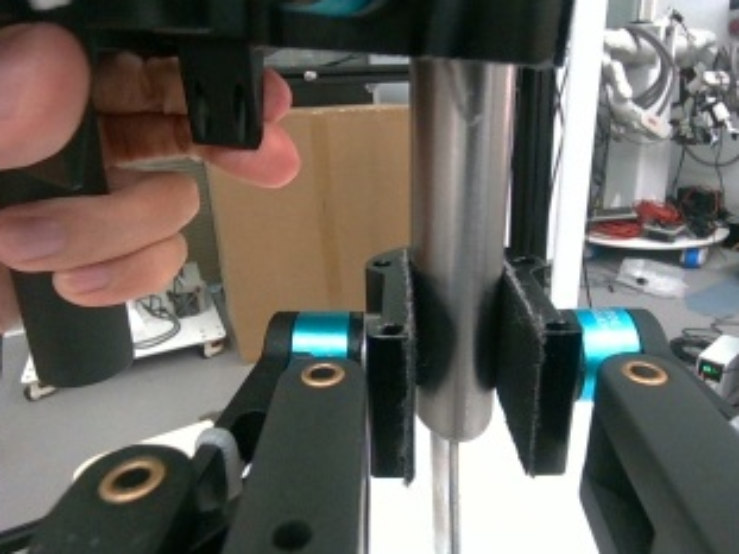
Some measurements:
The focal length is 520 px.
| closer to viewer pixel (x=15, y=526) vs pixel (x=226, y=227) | pixel (x=15, y=526) |
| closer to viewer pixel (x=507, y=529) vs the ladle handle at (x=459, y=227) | ladle handle at (x=459, y=227) |
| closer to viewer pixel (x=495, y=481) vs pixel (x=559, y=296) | pixel (x=559, y=296) |
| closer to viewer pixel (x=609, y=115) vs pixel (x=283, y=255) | pixel (x=283, y=255) |
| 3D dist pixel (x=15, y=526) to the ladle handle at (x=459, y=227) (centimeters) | 157.9 |
